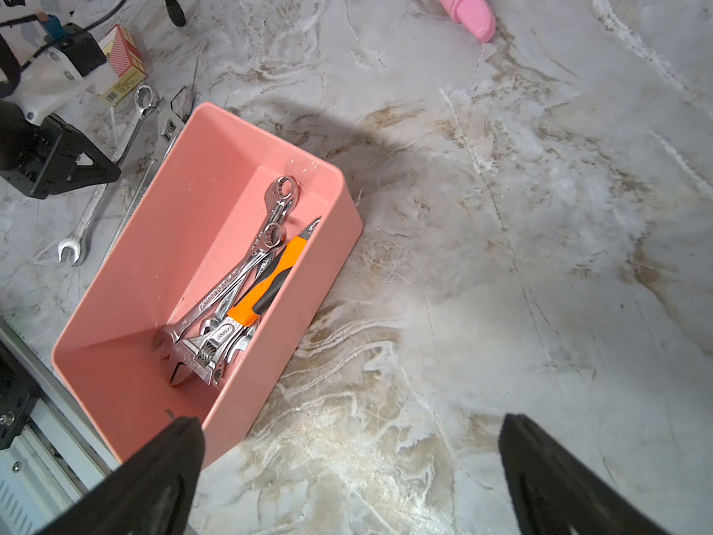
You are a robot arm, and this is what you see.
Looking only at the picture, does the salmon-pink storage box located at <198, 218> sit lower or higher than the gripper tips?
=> higher
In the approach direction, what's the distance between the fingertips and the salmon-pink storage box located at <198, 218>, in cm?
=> about 22.0cm
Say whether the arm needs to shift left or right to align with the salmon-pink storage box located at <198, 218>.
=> left
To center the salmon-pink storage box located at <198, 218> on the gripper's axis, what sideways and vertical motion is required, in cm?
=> 15.1cm to the left, 2.1cm down
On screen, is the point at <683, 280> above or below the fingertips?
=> above
